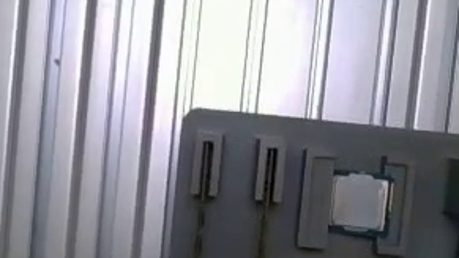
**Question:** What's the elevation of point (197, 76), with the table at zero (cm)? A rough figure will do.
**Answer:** 0 cm

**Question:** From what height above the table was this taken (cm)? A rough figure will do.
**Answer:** 37 cm

